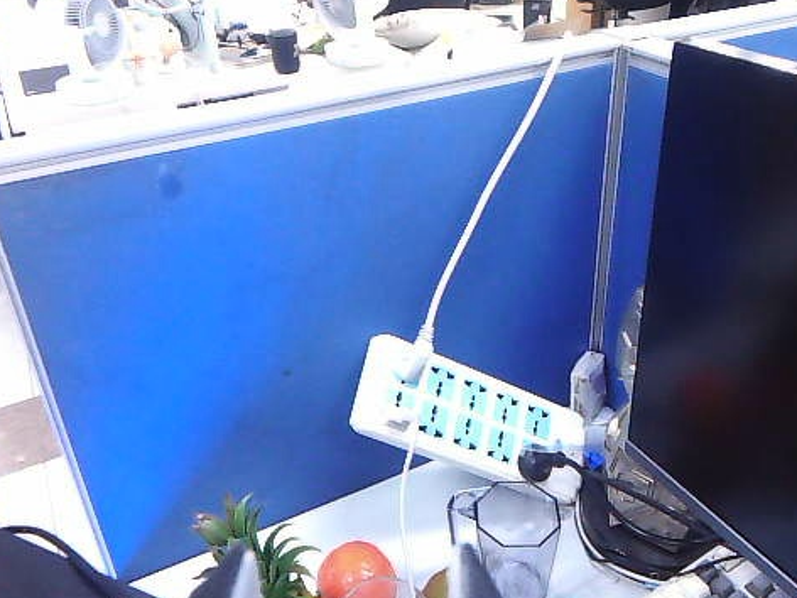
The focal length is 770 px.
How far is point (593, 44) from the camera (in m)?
0.747
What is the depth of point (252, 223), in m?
0.652
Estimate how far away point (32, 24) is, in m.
2.267
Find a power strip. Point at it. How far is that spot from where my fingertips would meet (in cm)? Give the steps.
Where the fingertips would meet: at (353, 555), depth ≈ 9.6 cm
Power strip: at (477, 419), depth ≈ 80.2 cm
Forward = object depth - fingertip depth = 80.2 - 9.6 = 70.6 cm
Right of the fingertips ≈ 6.3 cm
Down from the fingertips ≈ 13.4 cm
Distance = √(forward² + right² + down²) = √(70.6² + 6.3² + 13.4²) = 72.1 cm
